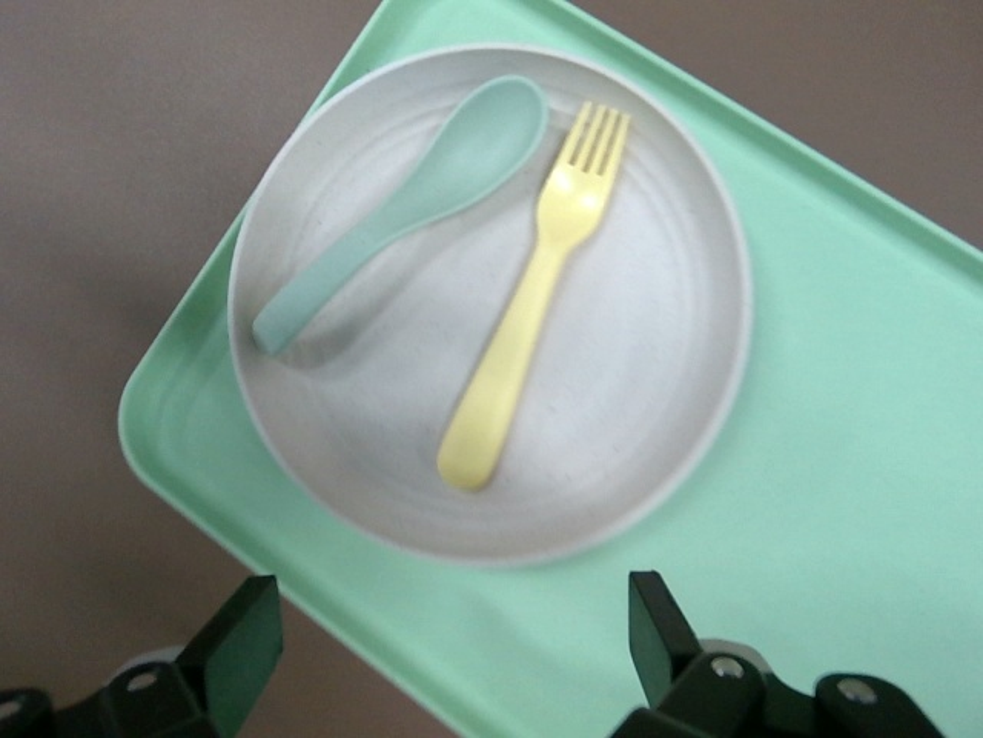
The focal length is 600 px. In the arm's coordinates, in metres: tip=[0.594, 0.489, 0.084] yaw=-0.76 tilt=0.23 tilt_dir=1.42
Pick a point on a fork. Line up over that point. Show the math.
Fork: pixel (530, 323)
Spot straight below the gripper: (493, 530)
Gap right in the image ≈ 0.017 m
Gap up in the image ≈ 0.084 m
Image right, in the arm's axes = (cos(yaw), sin(yaw)) = (cos(-0.76), sin(-0.76)) = (0.725, -0.689)
Image up, in the arm's axes = (-sin(yaw), cos(yaw)) = (0.689, 0.725)
Move = gap right × image right + gap up × image up = 0.017 × (0.725, -0.689) + 0.084 × (0.689, 0.725) = (0.070, 0.049) m
Goal = tip + move = (0.594, 0.489) + (0.070, 0.049) = (0.664, 0.538) m
Length of the move = √(0.070² + 0.049²) = 0.085 m
Lined up before the move (within 0.02 m)? 0.085 ≥ 0.02, so no
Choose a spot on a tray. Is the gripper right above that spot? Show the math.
Tray: pixel (860, 463)
Spot straight below the gripper: (493, 530)
Gap right in the image ≈ 0.146 m
Gap up in the image ≈ 0.025 m
Image right, in the arm's axes = (cos(yaw), sin(yaw)) = (cos(-0.76), sin(-0.76)) = (0.725, -0.689)
Image up, in the arm's axes = (-sin(yaw), cos(yaw)) = (0.689, 0.725)
Move = gap right × image right + gap up × image up = 0.146 × (0.725, -0.689) + 0.025 × (0.689, 0.725) = (0.123, -0.082) m
Goal = tip + move = (0.594, 0.489) + (0.123, -0.082) = (0.717, 0.407) m
Length of the move = √(0.123² + (-0.082)²) = 0.148 m
Lined up (within 0.02 m)? 0.148 ≥ 0.02, so no
